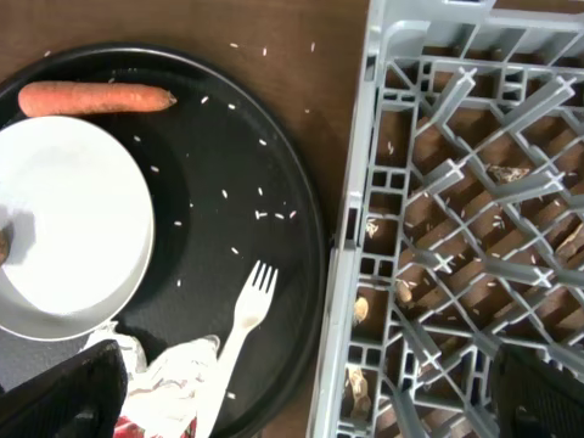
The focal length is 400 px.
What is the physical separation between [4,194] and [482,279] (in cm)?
41.6

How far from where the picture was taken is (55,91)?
1.077ft

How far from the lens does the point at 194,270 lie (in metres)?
0.331

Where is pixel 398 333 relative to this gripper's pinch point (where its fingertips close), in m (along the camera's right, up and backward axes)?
(0.077, -0.050, -0.195)

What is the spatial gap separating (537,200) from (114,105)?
34.4 cm

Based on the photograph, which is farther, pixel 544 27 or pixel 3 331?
pixel 3 331

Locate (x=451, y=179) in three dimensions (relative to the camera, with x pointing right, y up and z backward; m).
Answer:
(0.094, 0.023, -0.230)

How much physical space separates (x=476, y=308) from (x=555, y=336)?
59mm

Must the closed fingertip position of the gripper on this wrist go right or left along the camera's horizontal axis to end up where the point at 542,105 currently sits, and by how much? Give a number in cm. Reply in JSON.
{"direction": "right", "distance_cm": 14.8}

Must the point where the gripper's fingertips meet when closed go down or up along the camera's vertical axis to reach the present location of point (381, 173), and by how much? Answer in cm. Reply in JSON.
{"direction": "up", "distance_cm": 7.1}

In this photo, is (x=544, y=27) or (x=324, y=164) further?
(x=324, y=164)

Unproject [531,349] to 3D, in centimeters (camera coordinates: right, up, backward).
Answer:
(17.4, -9.5, -28.2)

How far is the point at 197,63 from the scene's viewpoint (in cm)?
32.0

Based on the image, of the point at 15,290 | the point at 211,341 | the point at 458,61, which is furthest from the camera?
the point at 15,290

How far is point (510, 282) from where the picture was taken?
0.953ft

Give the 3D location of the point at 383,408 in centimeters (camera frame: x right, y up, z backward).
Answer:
(6.9, -14.1, -29.2)

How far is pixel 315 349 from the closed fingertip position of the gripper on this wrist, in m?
0.218

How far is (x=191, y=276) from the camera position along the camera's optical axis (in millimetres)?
331

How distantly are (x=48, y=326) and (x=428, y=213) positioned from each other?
33.7 cm

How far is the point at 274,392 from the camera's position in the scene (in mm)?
310

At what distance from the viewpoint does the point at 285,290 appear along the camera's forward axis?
1.045 feet

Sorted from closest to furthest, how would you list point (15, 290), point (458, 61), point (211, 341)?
1. point (458, 61)
2. point (211, 341)
3. point (15, 290)

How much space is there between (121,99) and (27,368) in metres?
0.250

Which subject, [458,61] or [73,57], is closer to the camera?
[458,61]

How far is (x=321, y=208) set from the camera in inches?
12.26

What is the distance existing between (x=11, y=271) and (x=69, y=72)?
7.25 inches

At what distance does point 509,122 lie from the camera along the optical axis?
0.280m
